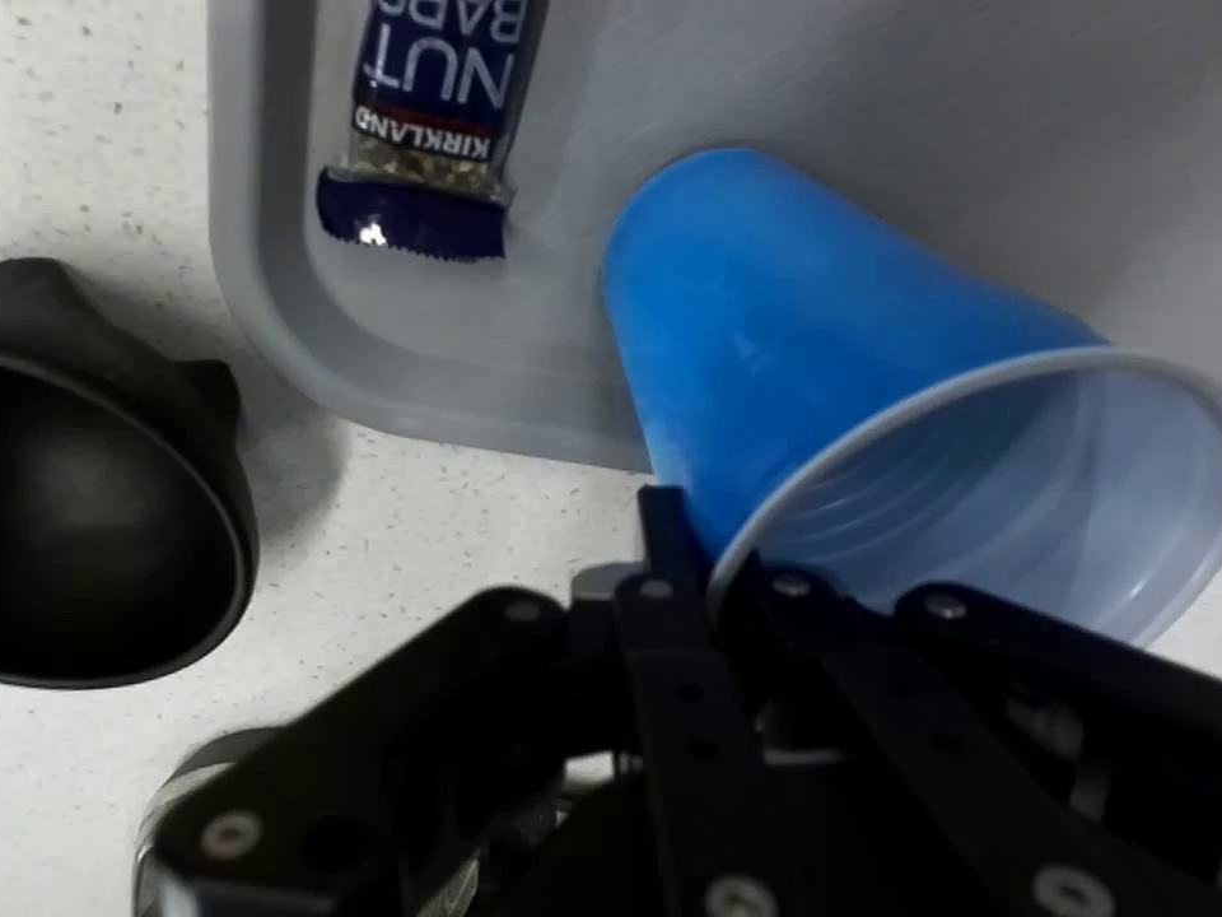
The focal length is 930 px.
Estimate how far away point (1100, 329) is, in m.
0.258
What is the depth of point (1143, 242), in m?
0.241
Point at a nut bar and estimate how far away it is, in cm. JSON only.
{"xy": [437, 116], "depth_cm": 20.1}
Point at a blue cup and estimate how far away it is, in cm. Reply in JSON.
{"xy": [805, 317], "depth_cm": 14.9}
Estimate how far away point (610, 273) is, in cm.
22.9
